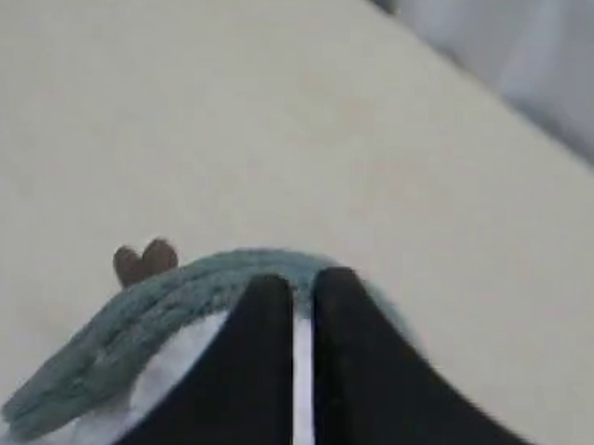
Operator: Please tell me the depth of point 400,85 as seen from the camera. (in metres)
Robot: It's roughly 0.703 metres from the lens.
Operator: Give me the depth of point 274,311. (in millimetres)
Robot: Point 274,311 sits about 103 millimetres away.
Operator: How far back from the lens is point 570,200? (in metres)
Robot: 0.657 metres.
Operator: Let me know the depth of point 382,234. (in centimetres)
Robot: It's 59.2 centimetres away.
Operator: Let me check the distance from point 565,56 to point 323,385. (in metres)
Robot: 0.616 metres
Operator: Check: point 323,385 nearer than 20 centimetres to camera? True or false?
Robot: true
